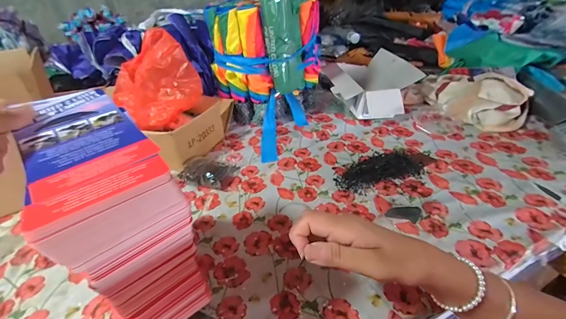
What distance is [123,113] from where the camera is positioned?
294 mm

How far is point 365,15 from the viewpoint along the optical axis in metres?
1.10

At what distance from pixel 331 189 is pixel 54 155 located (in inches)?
16.62

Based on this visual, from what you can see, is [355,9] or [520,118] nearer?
[520,118]

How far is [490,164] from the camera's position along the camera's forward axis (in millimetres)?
559

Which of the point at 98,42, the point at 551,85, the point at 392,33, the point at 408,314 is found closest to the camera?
the point at 408,314

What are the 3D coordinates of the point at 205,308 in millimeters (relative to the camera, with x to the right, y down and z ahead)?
(-102, 197, 367)

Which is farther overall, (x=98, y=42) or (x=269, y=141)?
(x=98, y=42)

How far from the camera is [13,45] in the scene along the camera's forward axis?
973mm

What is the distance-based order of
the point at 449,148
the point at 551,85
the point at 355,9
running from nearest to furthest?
the point at 449,148, the point at 551,85, the point at 355,9

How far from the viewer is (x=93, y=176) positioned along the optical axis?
0.682ft

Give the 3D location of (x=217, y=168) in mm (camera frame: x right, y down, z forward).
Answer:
(-136, 19, 573)

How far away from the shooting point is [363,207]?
1.618 ft

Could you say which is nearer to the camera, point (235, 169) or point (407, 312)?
point (407, 312)

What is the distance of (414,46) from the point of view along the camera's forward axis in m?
0.96

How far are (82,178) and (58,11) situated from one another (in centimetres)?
272.2

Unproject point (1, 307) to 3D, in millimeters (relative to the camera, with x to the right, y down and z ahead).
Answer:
(-401, 210, 396)

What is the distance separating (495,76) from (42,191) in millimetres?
928

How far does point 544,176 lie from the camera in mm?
513

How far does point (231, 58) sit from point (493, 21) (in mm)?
1062

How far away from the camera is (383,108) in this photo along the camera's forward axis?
0.75 meters

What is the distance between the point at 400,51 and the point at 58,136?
1016 mm

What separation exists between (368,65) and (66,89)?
951 mm
